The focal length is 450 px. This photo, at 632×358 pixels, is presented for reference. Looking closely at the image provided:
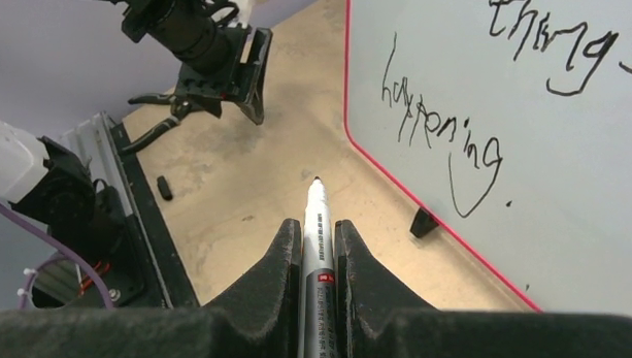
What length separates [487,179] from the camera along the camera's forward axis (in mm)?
355

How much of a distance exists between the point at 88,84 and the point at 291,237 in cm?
71.6

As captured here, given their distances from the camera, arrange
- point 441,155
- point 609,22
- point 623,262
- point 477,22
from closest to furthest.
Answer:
point 609,22, point 623,262, point 477,22, point 441,155

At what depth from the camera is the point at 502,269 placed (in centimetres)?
37.5

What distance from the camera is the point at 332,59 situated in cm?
67.7

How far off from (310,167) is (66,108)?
1.475ft

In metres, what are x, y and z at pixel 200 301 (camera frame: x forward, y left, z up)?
(0.484, 0.124, -0.132)

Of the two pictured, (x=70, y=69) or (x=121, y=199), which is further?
(x=70, y=69)

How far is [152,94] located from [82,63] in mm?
110

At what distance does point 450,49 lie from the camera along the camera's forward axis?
343 millimetres

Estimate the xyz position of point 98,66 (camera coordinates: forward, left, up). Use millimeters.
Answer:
(713, 345, 178)

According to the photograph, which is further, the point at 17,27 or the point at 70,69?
the point at 70,69

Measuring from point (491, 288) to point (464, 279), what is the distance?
2.5cm

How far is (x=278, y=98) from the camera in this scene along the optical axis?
0.66 m

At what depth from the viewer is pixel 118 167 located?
0.66m

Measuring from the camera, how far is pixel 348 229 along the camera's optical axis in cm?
13.8

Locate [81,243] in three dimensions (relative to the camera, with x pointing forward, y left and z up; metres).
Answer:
(0.504, 0.262, -0.073)

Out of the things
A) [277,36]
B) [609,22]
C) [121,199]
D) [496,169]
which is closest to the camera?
[609,22]

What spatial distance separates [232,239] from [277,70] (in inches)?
11.85

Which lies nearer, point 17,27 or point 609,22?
point 609,22

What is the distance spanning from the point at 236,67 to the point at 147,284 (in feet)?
0.88

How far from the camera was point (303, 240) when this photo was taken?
0.432 feet

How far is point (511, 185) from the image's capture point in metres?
0.34
